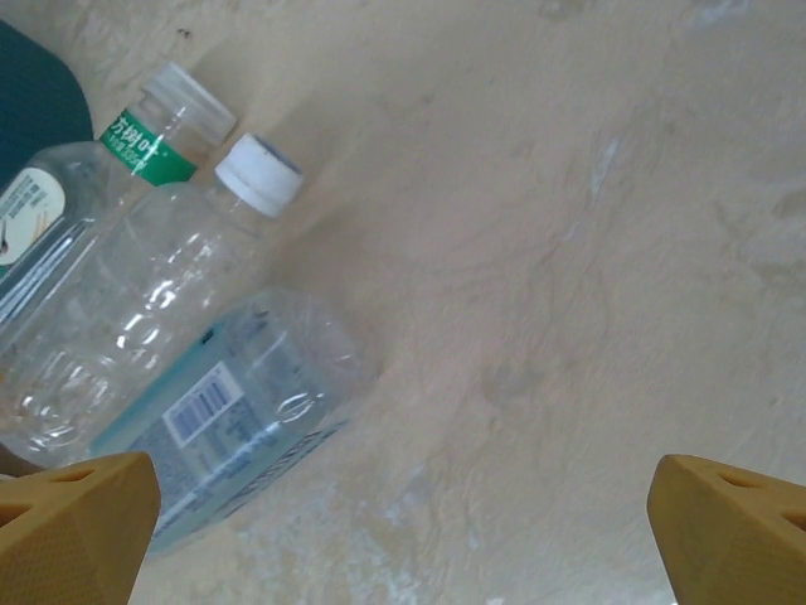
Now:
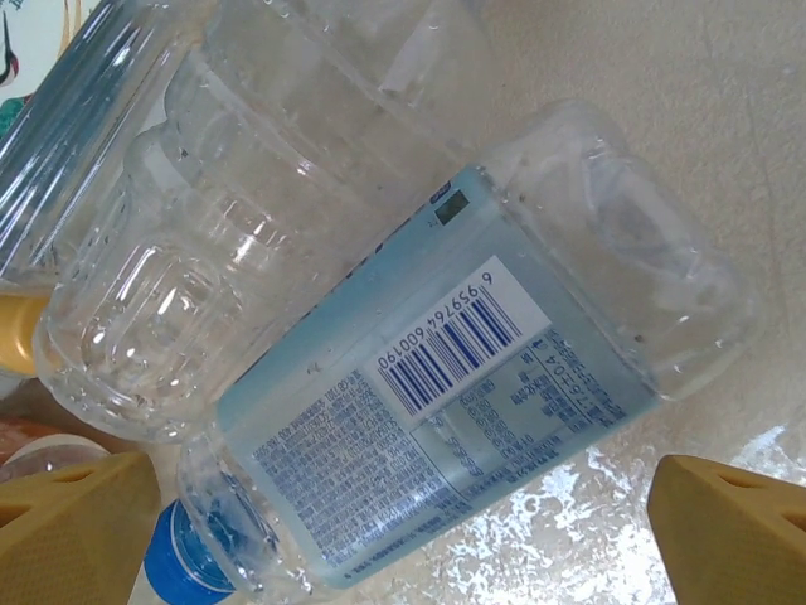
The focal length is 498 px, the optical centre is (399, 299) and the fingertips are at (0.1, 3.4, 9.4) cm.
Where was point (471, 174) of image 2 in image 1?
[218, 320]
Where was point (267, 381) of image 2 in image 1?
[118, 426]
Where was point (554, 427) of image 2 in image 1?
[243, 446]
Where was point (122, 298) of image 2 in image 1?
[44, 378]
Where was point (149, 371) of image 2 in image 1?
[57, 421]
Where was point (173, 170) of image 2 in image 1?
[80, 310]
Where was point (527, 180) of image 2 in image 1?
[236, 327]
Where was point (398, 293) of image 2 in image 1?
[182, 378]
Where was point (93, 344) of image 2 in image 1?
[25, 404]
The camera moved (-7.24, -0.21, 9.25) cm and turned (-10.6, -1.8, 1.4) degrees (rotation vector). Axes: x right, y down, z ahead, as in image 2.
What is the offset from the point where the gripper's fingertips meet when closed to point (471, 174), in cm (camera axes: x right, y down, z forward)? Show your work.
Match in image 1: (218, 320)
Lens distortion: small
Without the rotation = (218, 320) rotated by (10.6, 1.8, -1.4) degrees = (234, 232)
Shift in x = 234 - 471 = -237 px
Pixels from centre = 234 - 399 = -165 px
Depth = (focal length * move right - pixels from centre * move ahead) / shift = (498 * (-7.24) - (-165) * 9.25) / (-237) = (-3605.52 - (-1526.25)) / (-237) = -2079.27 / (-237) = 8.8 cm
Right of the camera = (x - centre x) * depth / focal length = (471 - 399) * 8.8 / 498 = 1.3 cm
Down from the camera = (y - centre y) * depth / focal length = (174 - 299) * 8.8 / 498 = -2.2 cm
From the fingertips = (right, down, depth) - fingertips = (1.3, -2.2, 8.8) - (0.1, 3.4, 9.4) = (1.2, -5.6, -0.6) cm
Between the fingers? no
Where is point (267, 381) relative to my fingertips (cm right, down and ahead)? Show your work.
Match in image 1: (118, 426)
Lens distortion: small
Without the rotation = (118, 426) rotated by (10.6, 1.8, -1.4) degrees = (148, 336)
Shift in x = 148 - 267 = -119 px
Pixels from centre = 148 - 399 = -251 px
Depth = (focal length * move right - pixels from centre * move ahead) / shift = (498 * (-7.24) - (-251) * 9.25) / (-119) = (-3605.52 - (-2321.75)) / (-119) = -1283.77 / (-119) = 10.8 cm
Right of the camera = (x - centre x) * depth / focal length = (267 - 399) * 10.8 / 498 = -2.9 cm
Down from the camera = (y - centre y) * depth / focal length = (381 - 299) * 10.8 / 498 = 1.8 cm
From the fingertips = (right, down, depth) - fingertips = (-2.9, 1.8, 10.8) - (0.1, 3.4, 9.4) = (-3.0, -1.6, 1.4) cm
Between the fingers? no
